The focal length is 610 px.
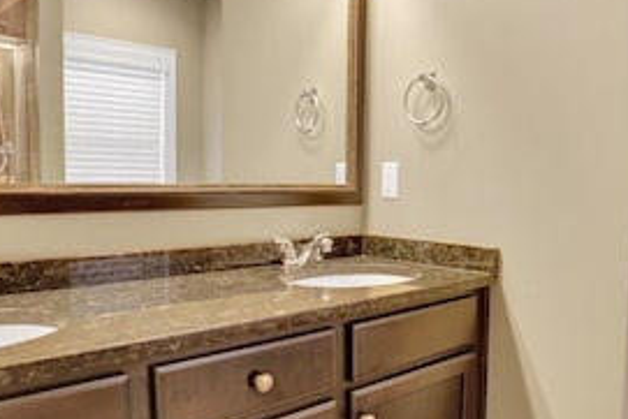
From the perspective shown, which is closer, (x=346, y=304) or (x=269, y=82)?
(x=346, y=304)

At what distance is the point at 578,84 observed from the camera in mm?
1550

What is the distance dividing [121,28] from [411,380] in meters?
1.21

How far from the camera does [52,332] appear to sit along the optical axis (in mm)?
1234

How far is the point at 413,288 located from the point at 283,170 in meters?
0.69

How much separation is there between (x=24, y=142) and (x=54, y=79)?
0.59 feet

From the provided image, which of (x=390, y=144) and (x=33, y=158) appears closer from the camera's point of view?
(x=33, y=158)

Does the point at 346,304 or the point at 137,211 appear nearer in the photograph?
the point at 346,304

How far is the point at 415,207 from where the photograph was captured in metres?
2.00

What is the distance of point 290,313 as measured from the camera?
1328 mm

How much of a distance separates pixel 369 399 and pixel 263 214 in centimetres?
74

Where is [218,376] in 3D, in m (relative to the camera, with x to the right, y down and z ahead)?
(-0.17, 0.33, 1.24)

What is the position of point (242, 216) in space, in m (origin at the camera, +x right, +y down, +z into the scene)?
(-0.20, 0.03, 1.96)

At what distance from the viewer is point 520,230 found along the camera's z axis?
1.69 m

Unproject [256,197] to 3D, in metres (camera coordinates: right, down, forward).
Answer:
(-0.16, -0.03, 1.97)

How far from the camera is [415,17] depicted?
6.48 feet

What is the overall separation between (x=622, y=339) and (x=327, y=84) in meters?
1.26

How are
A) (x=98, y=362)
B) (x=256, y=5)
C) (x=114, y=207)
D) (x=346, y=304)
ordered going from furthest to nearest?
(x=256, y=5)
(x=114, y=207)
(x=346, y=304)
(x=98, y=362)

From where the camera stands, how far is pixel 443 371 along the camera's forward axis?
1677 millimetres

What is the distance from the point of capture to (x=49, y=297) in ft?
5.02

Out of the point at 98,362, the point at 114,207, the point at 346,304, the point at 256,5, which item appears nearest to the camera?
the point at 98,362

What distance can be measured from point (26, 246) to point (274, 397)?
2.34 feet

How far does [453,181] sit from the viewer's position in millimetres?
1873
